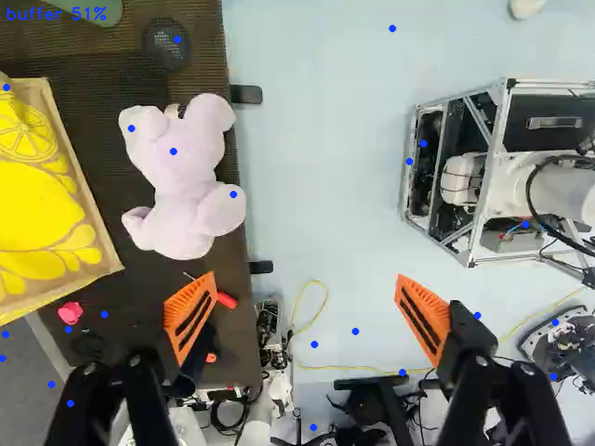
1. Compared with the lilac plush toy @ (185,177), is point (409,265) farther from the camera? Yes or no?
yes
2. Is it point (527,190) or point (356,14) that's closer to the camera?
point (527,190)
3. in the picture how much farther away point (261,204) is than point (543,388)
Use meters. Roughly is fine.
1.07 metres
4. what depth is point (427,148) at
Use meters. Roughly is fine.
1.02 metres
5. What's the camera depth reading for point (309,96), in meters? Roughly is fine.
0.99 metres
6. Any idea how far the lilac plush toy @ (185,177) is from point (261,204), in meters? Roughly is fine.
0.79 metres
